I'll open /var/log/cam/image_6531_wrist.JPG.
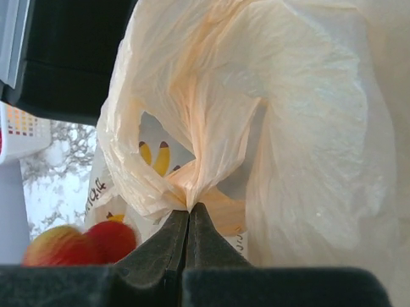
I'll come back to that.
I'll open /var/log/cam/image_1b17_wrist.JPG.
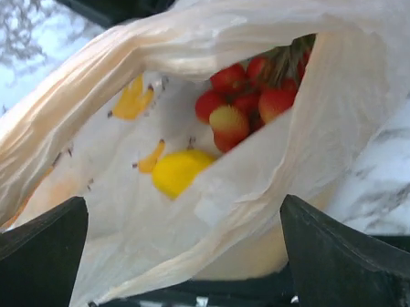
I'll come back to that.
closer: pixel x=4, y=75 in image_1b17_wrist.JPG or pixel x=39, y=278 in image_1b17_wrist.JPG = pixel x=39, y=278 in image_1b17_wrist.JPG
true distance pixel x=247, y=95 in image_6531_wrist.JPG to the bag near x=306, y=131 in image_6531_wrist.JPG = 36 mm
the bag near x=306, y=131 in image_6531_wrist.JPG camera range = 172 mm
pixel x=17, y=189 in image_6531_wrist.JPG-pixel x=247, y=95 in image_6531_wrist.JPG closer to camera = pixel x=247, y=95 in image_6531_wrist.JPG
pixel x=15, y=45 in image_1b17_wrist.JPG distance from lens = 606 mm
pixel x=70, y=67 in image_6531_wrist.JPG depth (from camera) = 280 mm
